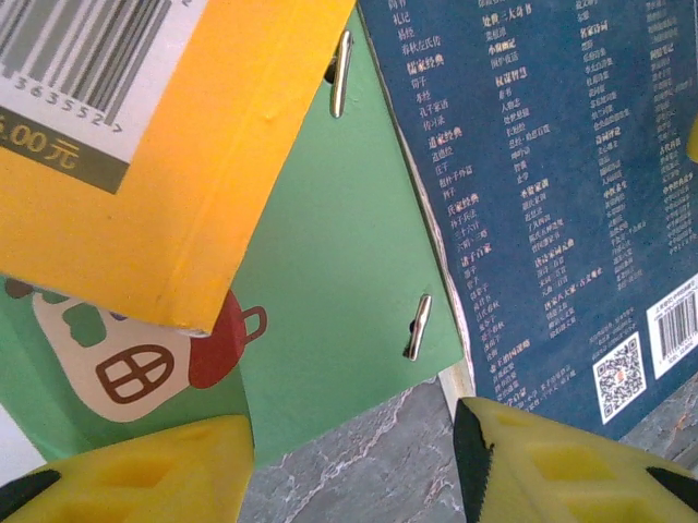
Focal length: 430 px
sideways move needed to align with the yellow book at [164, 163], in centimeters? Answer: 2.5 cm left, approximately.
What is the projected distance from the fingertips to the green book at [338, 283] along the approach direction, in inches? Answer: Roughly 0.5 in.
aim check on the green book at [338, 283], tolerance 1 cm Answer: No.
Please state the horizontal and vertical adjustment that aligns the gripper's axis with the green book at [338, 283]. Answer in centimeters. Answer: Move the gripper 0.2 cm left and 2.8 cm up.
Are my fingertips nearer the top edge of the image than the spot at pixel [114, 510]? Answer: Yes.
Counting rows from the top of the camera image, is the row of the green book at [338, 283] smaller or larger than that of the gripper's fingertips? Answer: The row number is smaller for the green book at [338, 283].
